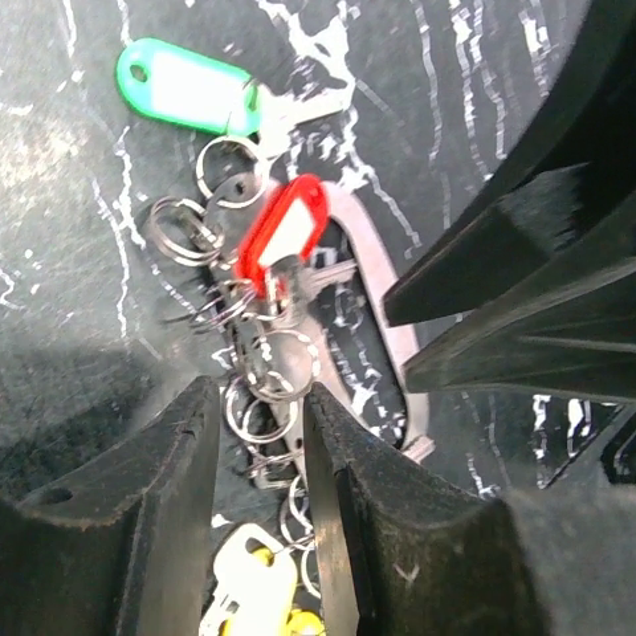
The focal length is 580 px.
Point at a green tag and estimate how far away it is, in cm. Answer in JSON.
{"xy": [186, 89], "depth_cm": 17.4}
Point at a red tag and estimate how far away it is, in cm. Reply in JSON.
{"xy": [284, 235], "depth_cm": 19.0}
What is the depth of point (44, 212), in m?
0.151
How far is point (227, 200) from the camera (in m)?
0.184
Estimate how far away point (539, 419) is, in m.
0.315
